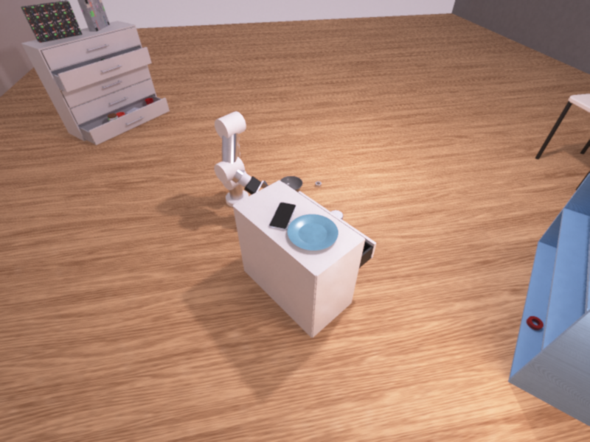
how far is it the point at (426, 151) to the plate at (313, 232)
Measure in m. Digits only. Answer: 1.64
the depth at the plate at (313, 232)? Measure in m. Digits only. Answer: 1.25
Determine whether the phone at (282, 216) is positioned at a distance of less than 0.9 meters from the camera. Answer: no
